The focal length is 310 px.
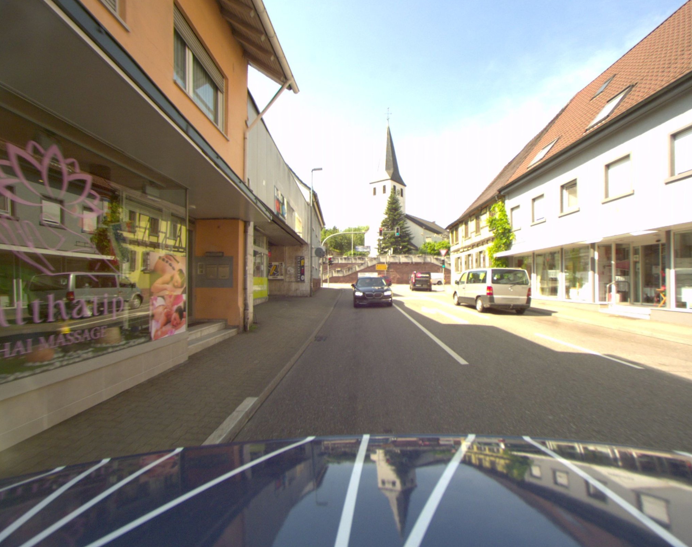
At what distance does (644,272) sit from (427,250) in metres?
56.3

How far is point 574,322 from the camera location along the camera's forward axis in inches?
410

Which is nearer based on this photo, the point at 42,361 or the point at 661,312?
the point at 42,361

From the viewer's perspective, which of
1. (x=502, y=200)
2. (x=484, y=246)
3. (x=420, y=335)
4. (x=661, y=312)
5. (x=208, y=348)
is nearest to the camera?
(x=208, y=348)

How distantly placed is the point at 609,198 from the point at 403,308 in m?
9.38

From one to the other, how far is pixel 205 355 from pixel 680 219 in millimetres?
12901

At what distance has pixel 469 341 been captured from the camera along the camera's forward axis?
7.44 meters

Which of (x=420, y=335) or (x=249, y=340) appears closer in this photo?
(x=249, y=340)

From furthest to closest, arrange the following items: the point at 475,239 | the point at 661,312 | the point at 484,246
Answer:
the point at 475,239 → the point at 484,246 → the point at 661,312

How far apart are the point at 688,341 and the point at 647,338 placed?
2.45ft

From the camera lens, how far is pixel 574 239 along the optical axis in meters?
11.6

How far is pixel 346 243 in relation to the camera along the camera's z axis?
74.9 metres

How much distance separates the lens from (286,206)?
13.3 meters

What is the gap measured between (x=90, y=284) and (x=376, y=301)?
37.7 feet

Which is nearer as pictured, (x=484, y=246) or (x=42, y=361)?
(x=42, y=361)

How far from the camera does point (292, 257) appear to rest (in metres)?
19.8

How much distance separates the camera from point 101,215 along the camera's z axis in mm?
5094

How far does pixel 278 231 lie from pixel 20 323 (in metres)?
11.0

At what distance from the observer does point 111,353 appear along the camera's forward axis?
163 inches

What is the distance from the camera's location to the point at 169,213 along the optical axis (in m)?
6.48

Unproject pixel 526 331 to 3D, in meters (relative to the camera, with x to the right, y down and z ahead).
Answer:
(5.43, 1.75, 8.94)

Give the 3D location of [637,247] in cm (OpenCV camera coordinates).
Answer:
(1115, -98, 1114)

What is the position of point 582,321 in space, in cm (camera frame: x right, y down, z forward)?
(842, 171, 1046)
